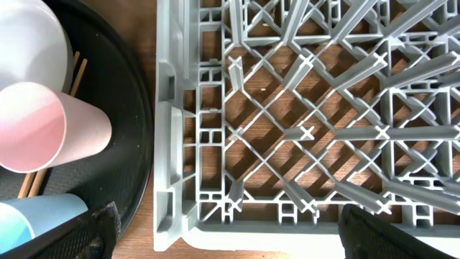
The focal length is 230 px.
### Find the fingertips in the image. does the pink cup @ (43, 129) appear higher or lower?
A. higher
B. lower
A

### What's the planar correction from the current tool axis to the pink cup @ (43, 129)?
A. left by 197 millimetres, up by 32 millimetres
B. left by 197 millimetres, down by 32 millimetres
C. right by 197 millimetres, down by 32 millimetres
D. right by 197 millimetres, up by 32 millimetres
B

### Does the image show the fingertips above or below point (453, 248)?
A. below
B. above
B

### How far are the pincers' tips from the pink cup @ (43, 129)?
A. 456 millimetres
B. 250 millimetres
B

